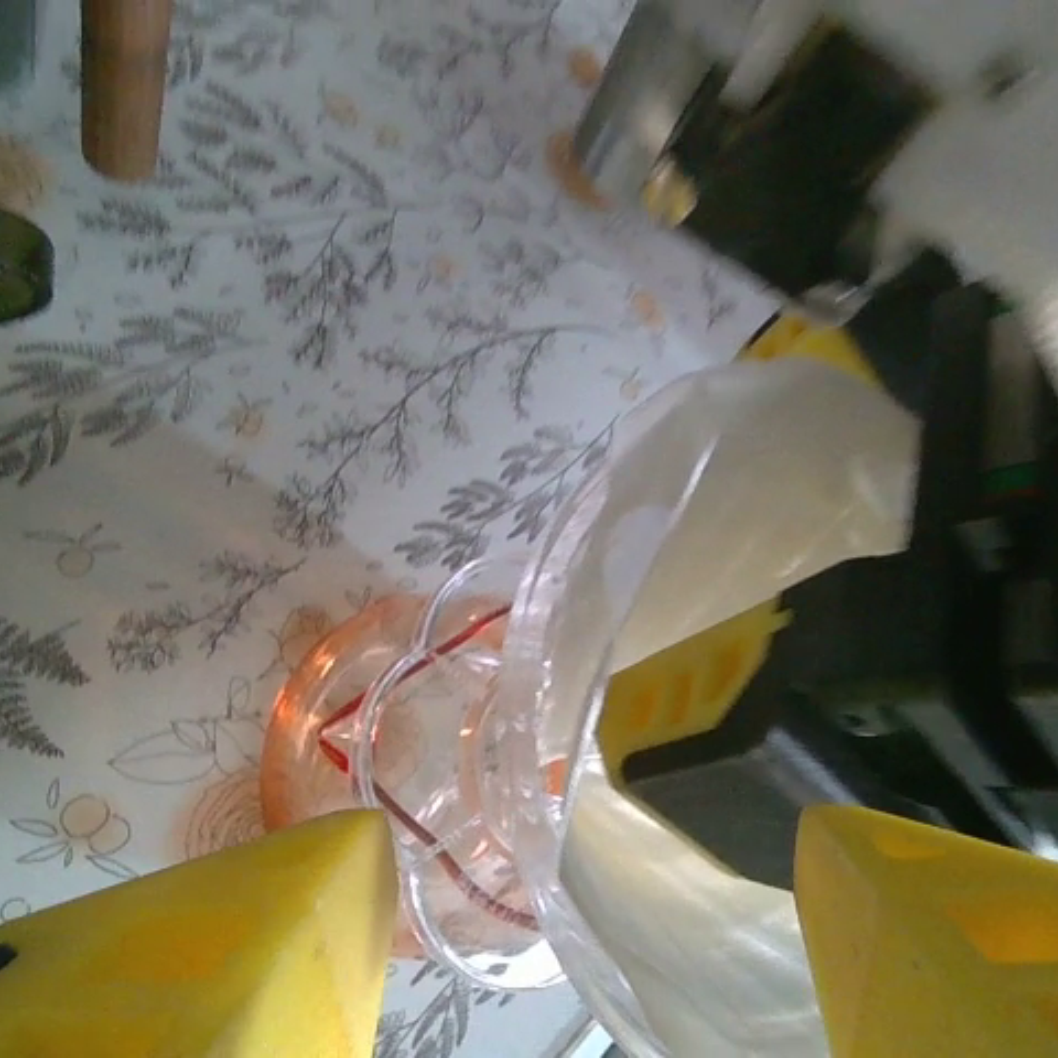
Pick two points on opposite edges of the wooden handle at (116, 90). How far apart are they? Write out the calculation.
True size: about 2.0 cm
Opposite edges: (82, 90), (164, 90)
Apparent size = 164 - 82 = 82 px
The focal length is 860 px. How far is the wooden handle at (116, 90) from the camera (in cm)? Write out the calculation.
Depth = focal length * true size / apparent size = 860 * 2.0 / 82 = 21.0 cm
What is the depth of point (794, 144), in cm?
7.7
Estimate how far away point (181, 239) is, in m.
0.27
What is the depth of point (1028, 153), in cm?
7.5
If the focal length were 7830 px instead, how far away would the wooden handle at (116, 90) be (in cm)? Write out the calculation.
Depth = focal length * true size / apparent size = 7830 * 2.0 / 82 = 191.0 cm
